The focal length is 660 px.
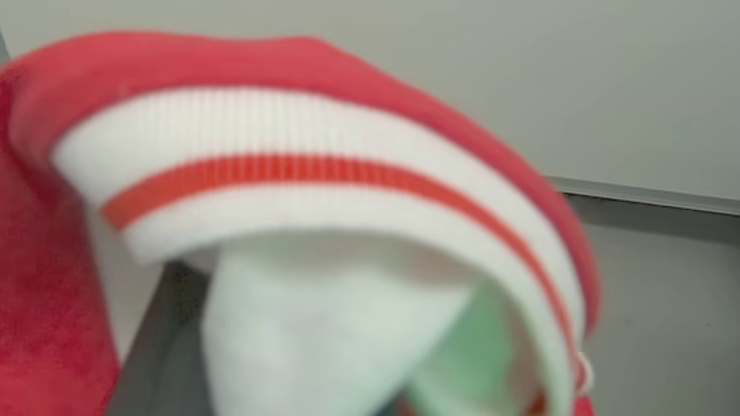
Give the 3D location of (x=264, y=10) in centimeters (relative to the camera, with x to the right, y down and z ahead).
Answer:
(-11.7, -21.9, 70.1)

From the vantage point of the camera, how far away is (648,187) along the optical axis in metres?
0.767

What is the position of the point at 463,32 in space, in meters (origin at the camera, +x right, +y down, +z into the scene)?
(0.093, -0.180, 0.680)

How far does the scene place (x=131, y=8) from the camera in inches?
28.74

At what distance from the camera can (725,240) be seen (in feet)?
2.708

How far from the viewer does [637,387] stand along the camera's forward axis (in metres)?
0.678

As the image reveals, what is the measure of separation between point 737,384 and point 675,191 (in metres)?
0.200

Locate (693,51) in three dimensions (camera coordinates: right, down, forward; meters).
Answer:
(0.299, -0.148, 0.653)

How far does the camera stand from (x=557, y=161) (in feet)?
2.504

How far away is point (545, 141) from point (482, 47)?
133mm

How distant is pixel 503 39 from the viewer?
2.222 ft

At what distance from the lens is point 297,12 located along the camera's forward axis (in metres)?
0.697

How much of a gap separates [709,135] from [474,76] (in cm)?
23.8

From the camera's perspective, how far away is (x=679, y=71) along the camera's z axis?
2.192 ft

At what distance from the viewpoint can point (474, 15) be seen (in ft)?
2.178
